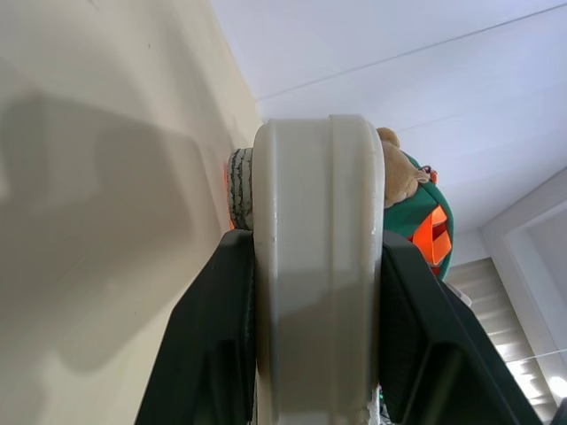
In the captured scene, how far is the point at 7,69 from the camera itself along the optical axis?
0.314ft

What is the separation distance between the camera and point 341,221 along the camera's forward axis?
7.1 centimetres

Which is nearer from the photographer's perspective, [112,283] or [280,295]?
[280,295]

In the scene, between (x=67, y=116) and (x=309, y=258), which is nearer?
(x=309, y=258)

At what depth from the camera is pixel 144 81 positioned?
191 mm

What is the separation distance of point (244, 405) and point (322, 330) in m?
0.020

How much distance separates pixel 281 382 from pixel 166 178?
0.479 ft

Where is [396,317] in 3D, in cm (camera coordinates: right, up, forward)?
(2.1, -1.9, 6.4)

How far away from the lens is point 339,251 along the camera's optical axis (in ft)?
0.230

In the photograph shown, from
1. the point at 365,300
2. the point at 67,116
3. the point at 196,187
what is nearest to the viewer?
the point at 365,300

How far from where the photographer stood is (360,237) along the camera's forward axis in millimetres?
70

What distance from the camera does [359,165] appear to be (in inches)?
2.83

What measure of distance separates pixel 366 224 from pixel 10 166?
92mm

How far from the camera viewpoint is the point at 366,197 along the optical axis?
0.071 meters

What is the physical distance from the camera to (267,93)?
0.729 metres

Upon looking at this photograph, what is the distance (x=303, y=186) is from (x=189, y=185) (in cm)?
16.4

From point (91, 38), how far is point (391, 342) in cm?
16.1

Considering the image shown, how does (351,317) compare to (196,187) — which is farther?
(196,187)

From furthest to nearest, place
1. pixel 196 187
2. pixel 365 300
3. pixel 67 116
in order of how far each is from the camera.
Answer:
pixel 196 187, pixel 67 116, pixel 365 300

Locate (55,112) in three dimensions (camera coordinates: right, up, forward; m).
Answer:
(-0.074, 0.033, 0.111)

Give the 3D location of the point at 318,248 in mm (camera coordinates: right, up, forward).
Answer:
(7, -7, 70)

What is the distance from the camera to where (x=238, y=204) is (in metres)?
0.090

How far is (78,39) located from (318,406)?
0.498ft
